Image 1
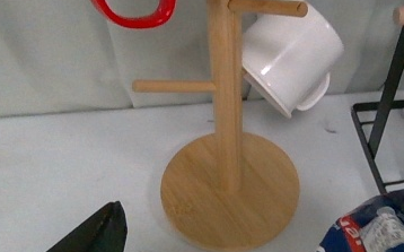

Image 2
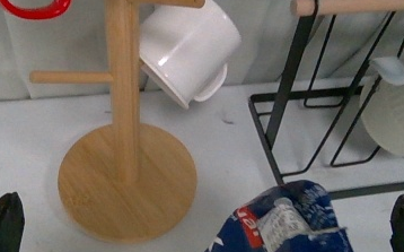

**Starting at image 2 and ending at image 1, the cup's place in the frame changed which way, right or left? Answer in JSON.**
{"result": "right"}

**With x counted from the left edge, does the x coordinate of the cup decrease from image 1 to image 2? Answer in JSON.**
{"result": "yes"}

